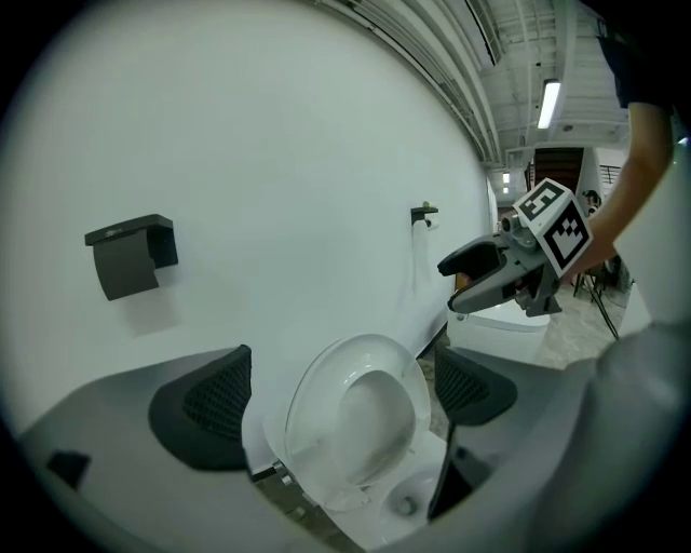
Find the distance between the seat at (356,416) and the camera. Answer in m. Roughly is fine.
0.27 meters
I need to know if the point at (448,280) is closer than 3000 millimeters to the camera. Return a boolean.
true
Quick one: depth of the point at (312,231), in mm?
478 millimeters
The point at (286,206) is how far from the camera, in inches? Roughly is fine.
17 inches
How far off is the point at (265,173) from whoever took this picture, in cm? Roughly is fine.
37 centimeters
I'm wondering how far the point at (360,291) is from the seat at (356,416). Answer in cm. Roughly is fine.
43 centimeters
